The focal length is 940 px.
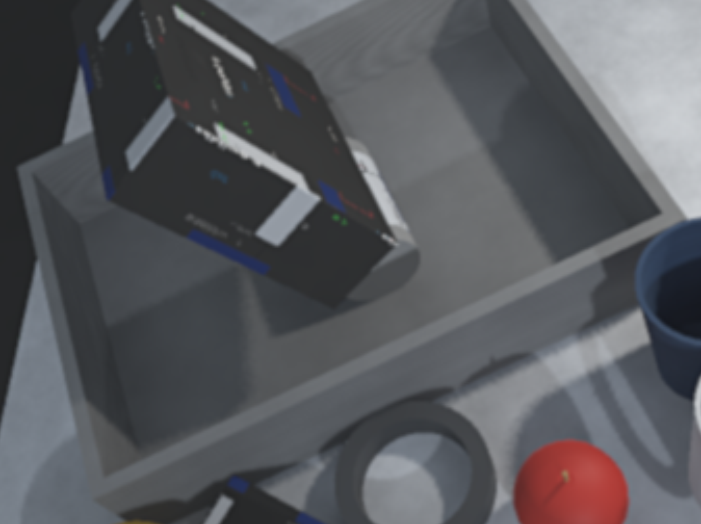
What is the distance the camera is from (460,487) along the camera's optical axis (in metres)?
0.589

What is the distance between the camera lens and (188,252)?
2.471 feet

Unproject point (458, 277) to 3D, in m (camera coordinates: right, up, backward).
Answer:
(0.077, -0.011, -0.671)

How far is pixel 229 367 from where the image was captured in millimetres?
684

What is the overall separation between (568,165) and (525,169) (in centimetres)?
3.2

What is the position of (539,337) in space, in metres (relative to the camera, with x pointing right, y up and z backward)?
(0.124, -0.050, -0.613)

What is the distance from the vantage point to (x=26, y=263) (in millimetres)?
1735

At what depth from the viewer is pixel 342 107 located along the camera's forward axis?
2.599 feet

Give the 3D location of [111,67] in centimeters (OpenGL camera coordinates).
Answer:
(-13.8, 11.1, -56.3)

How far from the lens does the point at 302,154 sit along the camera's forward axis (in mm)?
573

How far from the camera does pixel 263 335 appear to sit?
0.691 metres

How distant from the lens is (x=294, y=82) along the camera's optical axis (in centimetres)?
67.6

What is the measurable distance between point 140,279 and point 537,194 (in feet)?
1.033

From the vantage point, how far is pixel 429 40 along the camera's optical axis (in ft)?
2.575
